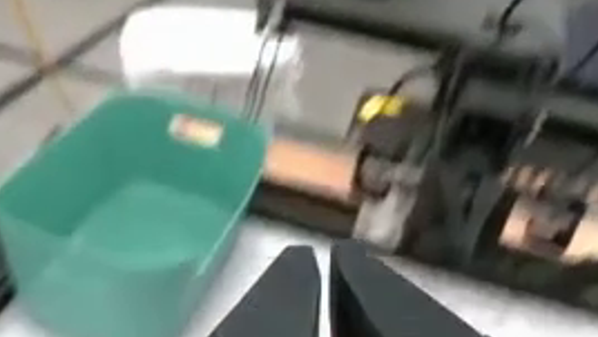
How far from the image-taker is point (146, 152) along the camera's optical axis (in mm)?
807

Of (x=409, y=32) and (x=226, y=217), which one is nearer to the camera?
(x=226, y=217)

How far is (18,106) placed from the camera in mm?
2564

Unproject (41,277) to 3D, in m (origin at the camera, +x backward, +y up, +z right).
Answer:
(-0.597, -0.091, -0.217)

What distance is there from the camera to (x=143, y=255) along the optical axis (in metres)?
0.73

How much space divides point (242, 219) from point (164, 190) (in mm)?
123

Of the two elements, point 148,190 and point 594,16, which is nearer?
point 148,190

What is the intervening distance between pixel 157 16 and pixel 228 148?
3.769 feet

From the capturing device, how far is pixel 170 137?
80.4cm

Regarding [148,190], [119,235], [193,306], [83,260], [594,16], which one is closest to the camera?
[83,260]

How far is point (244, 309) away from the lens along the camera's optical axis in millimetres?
79

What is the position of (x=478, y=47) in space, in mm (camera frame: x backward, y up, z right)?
(-624, 103, 153)

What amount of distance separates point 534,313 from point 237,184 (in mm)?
337

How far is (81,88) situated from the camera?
2741mm

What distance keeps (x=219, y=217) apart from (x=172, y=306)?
0.21 m

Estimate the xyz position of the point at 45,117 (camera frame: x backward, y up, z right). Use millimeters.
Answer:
(-2523, 182, -904)

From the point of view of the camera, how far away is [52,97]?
2.65 meters

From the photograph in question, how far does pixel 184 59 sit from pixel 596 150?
3.135 feet

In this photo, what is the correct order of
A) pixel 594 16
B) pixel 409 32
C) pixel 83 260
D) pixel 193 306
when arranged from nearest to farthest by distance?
pixel 83 260 < pixel 193 306 < pixel 409 32 < pixel 594 16

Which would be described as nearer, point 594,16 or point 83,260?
point 83,260

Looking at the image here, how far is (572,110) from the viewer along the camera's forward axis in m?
1.05

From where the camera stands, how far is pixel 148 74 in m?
1.67

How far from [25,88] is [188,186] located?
2096 mm
